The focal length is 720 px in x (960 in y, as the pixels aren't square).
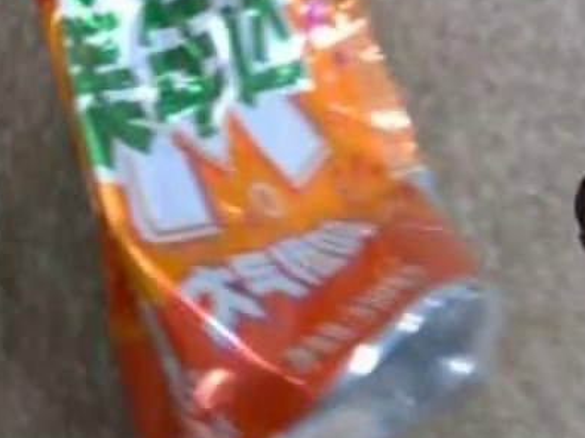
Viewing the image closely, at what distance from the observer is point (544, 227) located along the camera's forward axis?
22.2 cm

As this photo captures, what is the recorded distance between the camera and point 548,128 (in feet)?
0.780

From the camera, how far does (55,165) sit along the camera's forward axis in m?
0.156

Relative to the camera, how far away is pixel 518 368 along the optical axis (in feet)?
0.655

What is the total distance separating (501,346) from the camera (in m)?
0.199

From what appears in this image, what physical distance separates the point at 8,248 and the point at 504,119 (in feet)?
0.499

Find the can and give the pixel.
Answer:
(244, 119)

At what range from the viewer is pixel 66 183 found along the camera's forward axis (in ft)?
0.512

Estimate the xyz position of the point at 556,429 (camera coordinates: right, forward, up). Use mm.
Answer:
(69, 199, -42)

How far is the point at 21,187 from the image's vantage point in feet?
0.495

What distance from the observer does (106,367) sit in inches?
5.84

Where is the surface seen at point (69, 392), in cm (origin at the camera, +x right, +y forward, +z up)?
(-4.5, 14.3, -2.6)
